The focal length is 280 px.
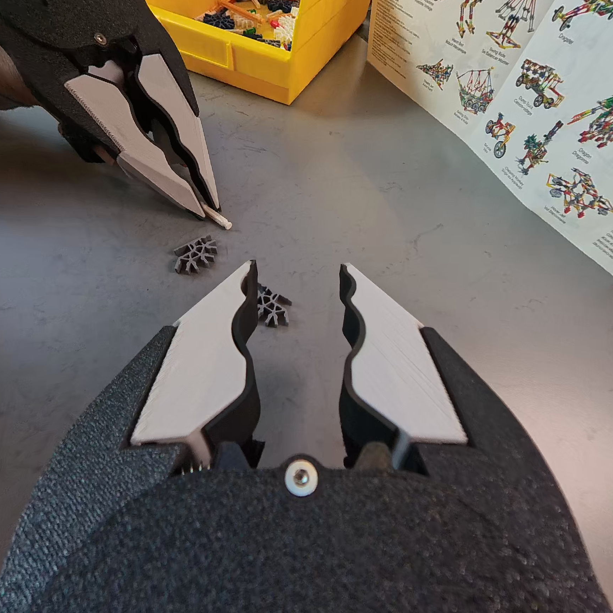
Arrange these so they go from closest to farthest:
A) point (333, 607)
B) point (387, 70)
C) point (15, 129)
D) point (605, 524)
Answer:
point (333, 607)
point (605, 524)
point (15, 129)
point (387, 70)

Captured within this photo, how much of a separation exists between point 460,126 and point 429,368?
0.328 meters

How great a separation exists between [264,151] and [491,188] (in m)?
0.221

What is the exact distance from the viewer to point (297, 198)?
241mm

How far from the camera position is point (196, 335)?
0.295ft

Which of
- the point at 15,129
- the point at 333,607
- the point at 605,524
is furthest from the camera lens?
the point at 15,129

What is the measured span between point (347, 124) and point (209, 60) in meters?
0.151

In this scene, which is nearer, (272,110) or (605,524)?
(605,524)

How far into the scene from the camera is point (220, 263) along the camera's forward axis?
205 mm

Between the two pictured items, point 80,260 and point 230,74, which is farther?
point 230,74

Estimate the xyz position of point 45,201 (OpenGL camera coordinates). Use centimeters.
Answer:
(-20.0, 8.1, -21.1)

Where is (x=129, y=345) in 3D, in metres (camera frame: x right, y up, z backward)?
(-0.108, -0.023, -0.173)

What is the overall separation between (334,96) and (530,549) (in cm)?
38.8

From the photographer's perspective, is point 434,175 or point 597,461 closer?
point 597,461

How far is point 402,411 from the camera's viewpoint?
0.070m

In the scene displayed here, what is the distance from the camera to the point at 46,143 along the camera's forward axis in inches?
9.36

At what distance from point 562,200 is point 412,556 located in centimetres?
30.9

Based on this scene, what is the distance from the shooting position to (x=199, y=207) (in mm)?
209

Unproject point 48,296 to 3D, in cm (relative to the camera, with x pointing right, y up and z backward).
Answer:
(-16.6, 0.7, -18.0)

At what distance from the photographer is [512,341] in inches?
7.97

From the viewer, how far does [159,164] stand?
18.5cm

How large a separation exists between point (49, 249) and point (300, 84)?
0.280 metres

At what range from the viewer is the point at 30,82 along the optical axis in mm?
143
